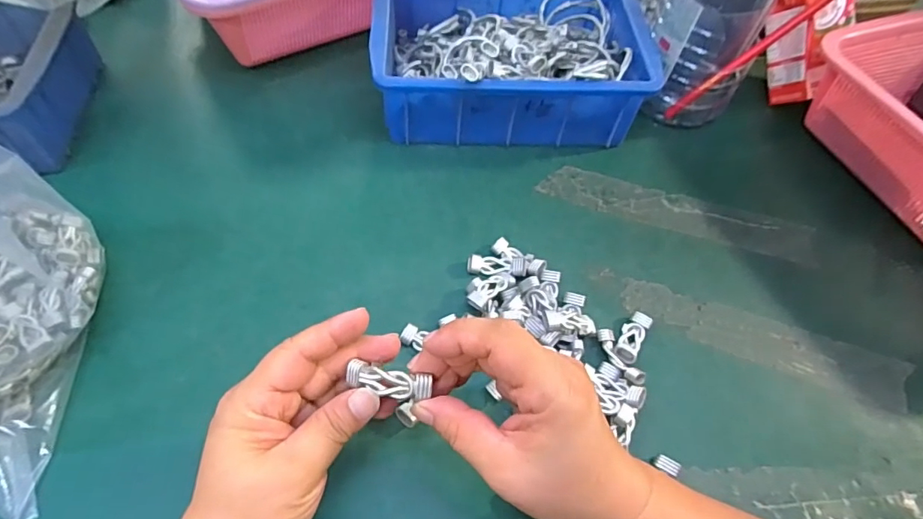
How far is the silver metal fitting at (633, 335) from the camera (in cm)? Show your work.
Endpoints: (643, 313), (621, 361)
Physical size ≈ 3.8 cm
Size in the image = sqrt((643 - 621)^2 + (361 - 313)^2) = 53 px
Focal length ≈ 490 px
Depth = focal length * physical size / size in the image = 490 * 3.8 / 53 = 35.1 cm
